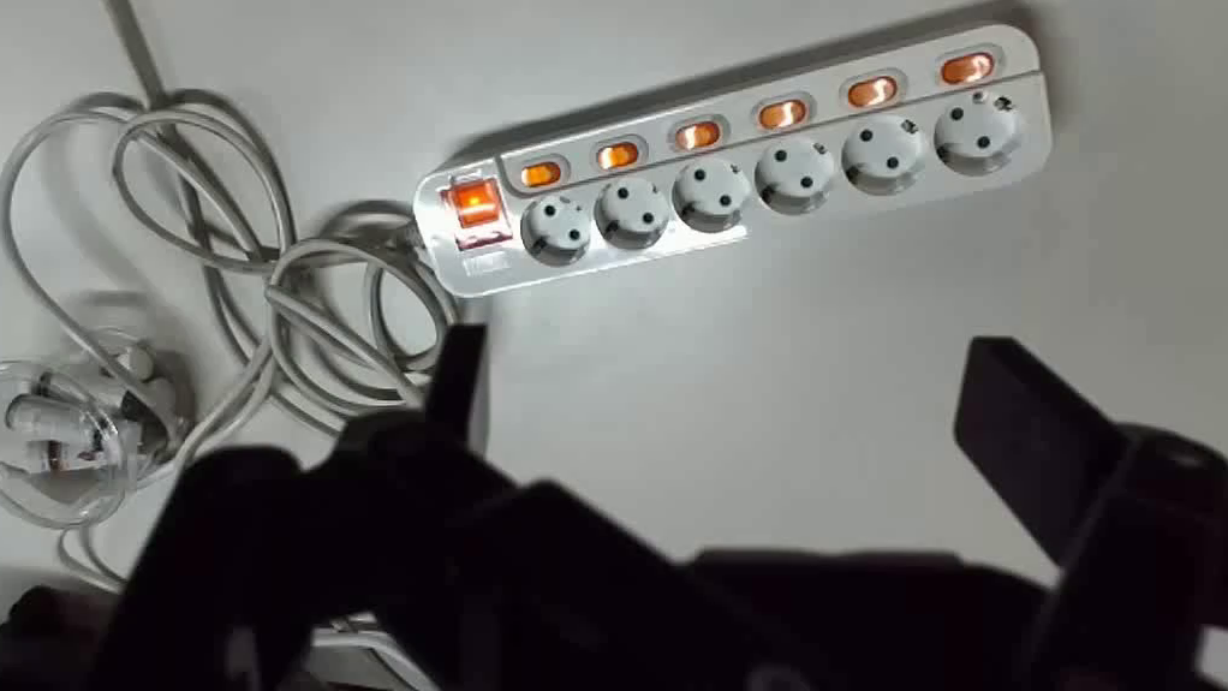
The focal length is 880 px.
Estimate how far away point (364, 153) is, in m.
0.52
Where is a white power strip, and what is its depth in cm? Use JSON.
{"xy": [845, 140], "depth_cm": 43.3}
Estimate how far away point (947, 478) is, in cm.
51.7
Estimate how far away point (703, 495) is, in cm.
55.3
